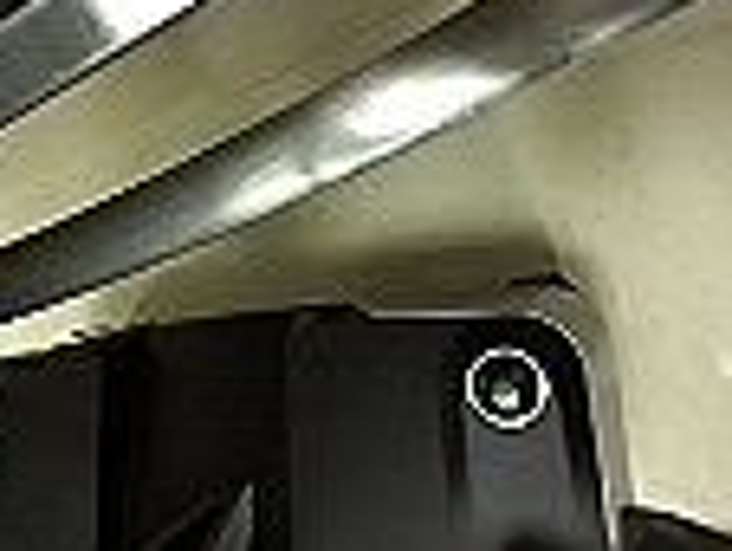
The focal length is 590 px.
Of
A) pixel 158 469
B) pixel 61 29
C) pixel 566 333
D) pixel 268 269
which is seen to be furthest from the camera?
pixel 268 269

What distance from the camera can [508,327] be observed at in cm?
40.8

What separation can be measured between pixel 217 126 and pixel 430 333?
555mm

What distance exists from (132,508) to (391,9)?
654 mm

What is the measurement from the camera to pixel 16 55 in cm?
21.8

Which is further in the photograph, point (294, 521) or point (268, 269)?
point (268, 269)

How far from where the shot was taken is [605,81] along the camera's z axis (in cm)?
66.7

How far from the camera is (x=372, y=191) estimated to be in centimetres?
75.6

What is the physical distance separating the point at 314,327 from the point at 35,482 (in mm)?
313

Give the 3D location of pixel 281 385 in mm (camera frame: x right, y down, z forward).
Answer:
(-73, 96, 512)

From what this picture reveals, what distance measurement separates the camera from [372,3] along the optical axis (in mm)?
771

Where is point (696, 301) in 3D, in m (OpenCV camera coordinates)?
(0.352, 0.028, 0.627)

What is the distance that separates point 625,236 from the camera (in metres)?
0.653

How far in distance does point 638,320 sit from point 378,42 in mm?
469

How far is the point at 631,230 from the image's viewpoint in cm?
65.1

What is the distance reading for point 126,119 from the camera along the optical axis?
2.963ft

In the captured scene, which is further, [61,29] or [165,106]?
[165,106]
